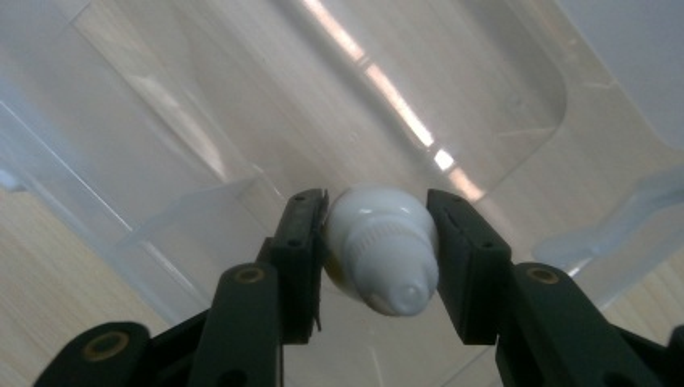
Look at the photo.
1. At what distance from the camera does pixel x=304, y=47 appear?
0.18 m from the camera.
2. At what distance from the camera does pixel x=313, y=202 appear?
0.10 m from the camera.
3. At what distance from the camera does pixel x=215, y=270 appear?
0.20 m from the camera.
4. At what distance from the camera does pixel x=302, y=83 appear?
0.18 m from the camera.
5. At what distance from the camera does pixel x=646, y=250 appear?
0.20 m from the camera.
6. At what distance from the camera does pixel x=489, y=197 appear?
0.20 m from the camera.
